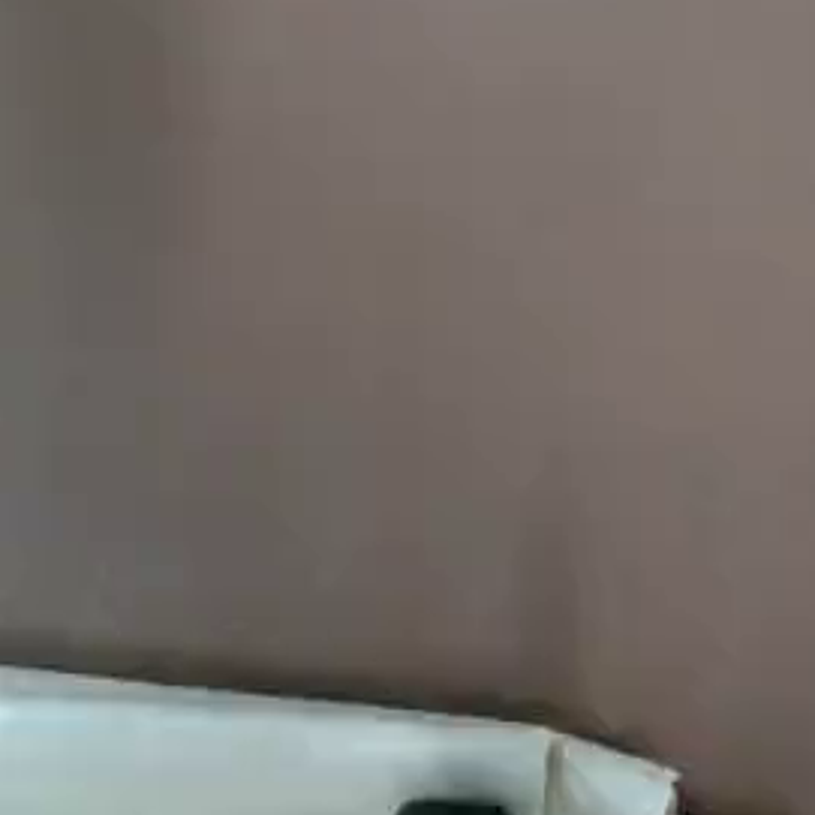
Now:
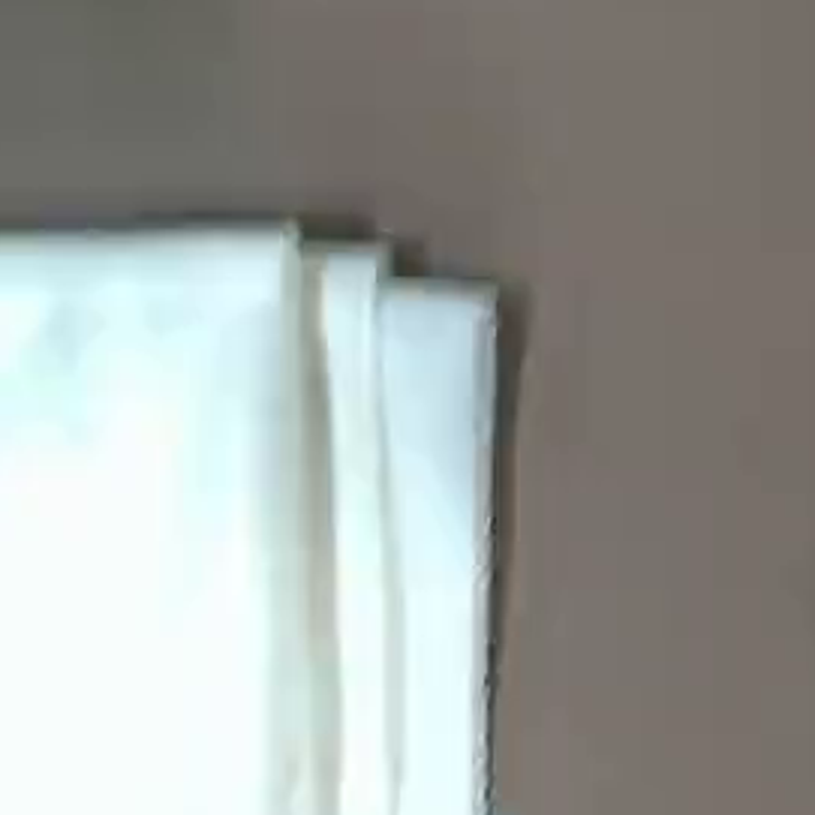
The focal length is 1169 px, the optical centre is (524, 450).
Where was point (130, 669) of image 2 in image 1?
out of view
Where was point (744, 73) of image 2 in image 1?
out of view
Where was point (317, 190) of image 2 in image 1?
[498, 695]
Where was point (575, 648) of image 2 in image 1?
out of view
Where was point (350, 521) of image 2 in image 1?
out of view
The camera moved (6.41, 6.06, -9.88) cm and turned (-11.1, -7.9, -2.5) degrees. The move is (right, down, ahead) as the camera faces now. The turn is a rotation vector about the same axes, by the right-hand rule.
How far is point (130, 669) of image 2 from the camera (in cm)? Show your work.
Match in image 1: out of view, so can't triangulate
Depth: about 27.7 cm
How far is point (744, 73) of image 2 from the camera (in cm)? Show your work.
Match in image 1: out of view, so can't triangulate
Depth: about 23.3 cm
